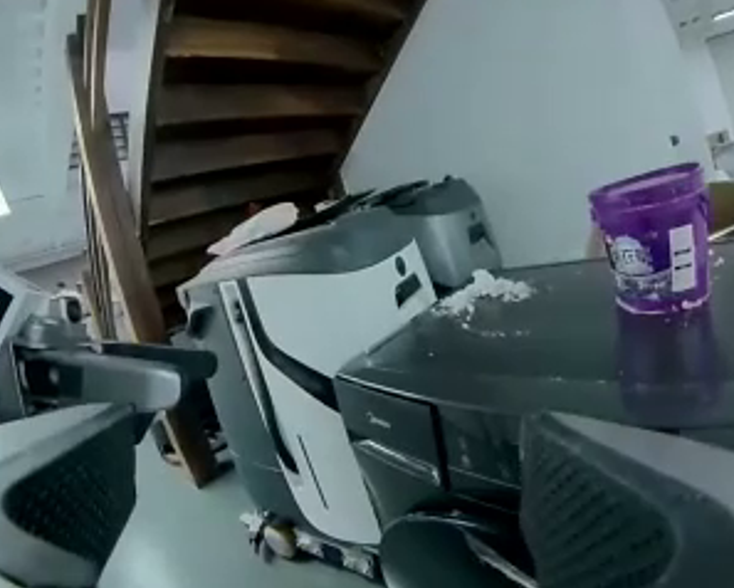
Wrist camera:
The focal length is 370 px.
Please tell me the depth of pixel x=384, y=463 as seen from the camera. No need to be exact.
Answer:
Its depth is about 0.56 metres.
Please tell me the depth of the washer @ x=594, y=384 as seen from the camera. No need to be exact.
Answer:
Its depth is about 0.37 metres.
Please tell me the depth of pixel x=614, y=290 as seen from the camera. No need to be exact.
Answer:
Its depth is about 0.57 metres.
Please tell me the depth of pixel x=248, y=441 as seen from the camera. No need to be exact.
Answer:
Its depth is about 1.08 metres.
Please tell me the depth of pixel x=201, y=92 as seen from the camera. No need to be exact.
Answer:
Its depth is about 1.24 metres.
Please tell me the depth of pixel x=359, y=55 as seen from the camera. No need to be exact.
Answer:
Its depth is about 1.60 metres.
